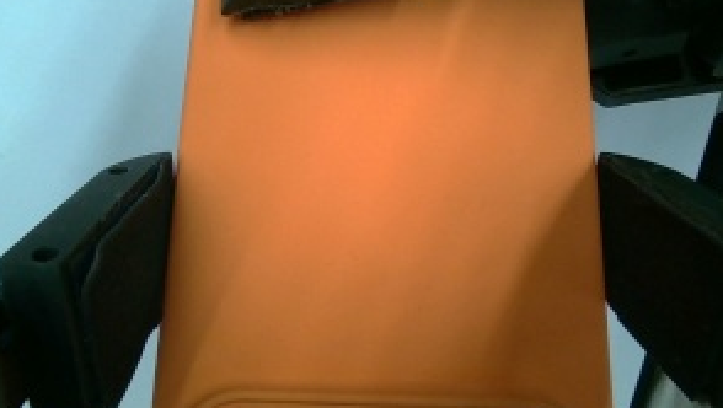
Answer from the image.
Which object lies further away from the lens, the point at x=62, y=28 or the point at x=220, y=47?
The more distant is the point at x=62, y=28.
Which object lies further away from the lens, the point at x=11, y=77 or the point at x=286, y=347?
The more distant is the point at x=11, y=77.
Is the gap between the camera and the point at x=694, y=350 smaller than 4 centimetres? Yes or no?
No.
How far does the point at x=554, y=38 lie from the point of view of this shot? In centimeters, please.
Estimated at 9.2 centimetres.
